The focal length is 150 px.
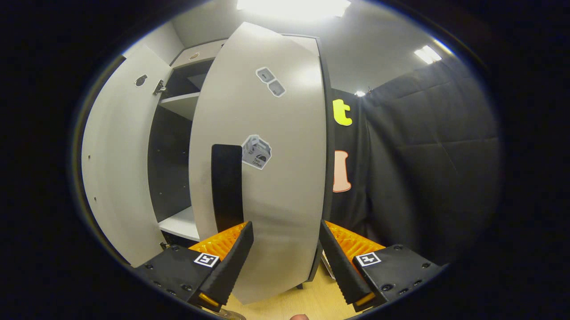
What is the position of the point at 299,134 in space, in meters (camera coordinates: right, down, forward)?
(0.030, -0.061, 0.263)

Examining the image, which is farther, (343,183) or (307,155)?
(343,183)

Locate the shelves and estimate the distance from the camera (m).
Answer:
(182, 222), 0.363 m

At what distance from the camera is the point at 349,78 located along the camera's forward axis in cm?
125.8

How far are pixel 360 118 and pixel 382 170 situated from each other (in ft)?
1.813

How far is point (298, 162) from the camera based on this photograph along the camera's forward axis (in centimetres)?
26.3

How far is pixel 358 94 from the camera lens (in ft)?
3.677

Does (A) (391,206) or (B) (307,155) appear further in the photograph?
(A) (391,206)

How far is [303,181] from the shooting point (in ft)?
0.873

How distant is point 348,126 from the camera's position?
1024 mm

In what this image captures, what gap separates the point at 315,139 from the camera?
10.60 inches

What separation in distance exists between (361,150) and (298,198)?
3.167 feet

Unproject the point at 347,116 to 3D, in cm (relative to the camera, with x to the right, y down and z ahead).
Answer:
(52.9, -44.2, 104.3)

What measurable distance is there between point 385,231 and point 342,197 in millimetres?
457

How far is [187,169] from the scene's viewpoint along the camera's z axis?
531mm

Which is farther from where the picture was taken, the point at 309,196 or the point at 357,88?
the point at 357,88

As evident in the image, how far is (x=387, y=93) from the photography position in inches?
29.02

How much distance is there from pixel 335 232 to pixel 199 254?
0.118 metres
